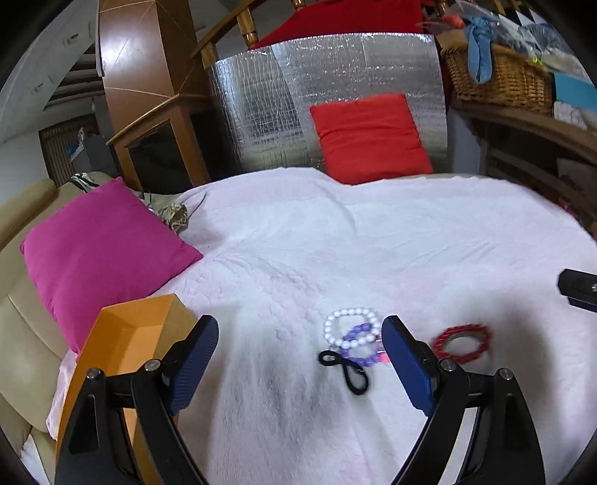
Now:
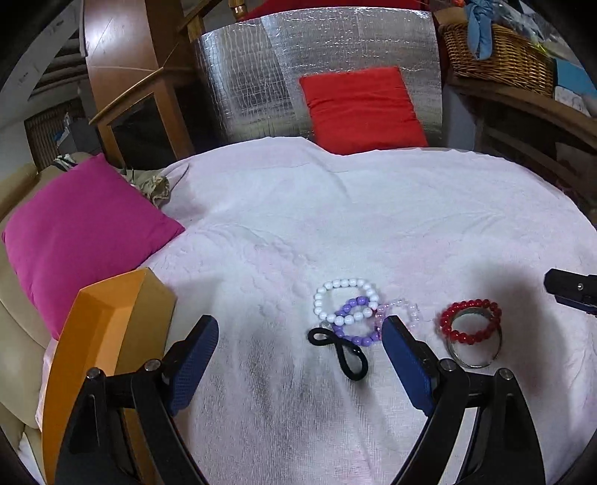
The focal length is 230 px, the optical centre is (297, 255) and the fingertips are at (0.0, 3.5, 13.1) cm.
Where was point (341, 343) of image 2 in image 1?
[346, 364]
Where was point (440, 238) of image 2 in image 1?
[437, 269]
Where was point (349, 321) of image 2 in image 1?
[354, 345]
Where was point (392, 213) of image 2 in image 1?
[394, 246]
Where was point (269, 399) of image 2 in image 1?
[284, 410]
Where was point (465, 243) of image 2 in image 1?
[459, 273]
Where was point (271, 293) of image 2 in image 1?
[285, 319]
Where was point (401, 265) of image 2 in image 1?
[401, 294]
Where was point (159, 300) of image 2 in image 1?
[183, 324]
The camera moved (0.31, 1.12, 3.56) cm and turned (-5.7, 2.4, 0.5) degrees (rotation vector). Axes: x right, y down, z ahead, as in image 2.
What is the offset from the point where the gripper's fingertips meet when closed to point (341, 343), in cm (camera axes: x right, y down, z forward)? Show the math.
Same point in image 1: (346, 364)
Lens distortion: too large to triangulate
Estimated depth ≈ 19.2 cm
Right of the camera ≈ 3.9 cm
Down from the camera ≈ 7.8 cm
Offset = (right, down, depth) - fingertips = (3.9, 7.8, 19.2) - (0.0, 3.5, 13.1) = (3.9, 4.3, 6.1) cm
Between the fingers? no
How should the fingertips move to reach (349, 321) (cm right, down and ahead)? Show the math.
Same point in image 1: (354, 345)
Lens distortion: small
Without the rotation = (354, 345) rotated by (5.7, -2.4, -0.5) degrees = (343, 318)
Disparity in x = 343 - 349 = -6 px, too small to triangulate
Estimated depth ≈ 20.8 cm
Right of the camera ≈ 4.9 cm
Down from the camera ≈ 6.2 cm
Offset = (right, down, depth) - fingertips = (4.9, 6.2, 20.8) - (0.0, 3.5, 13.1) = (4.9, 2.7, 7.7) cm
Between the fingers? no
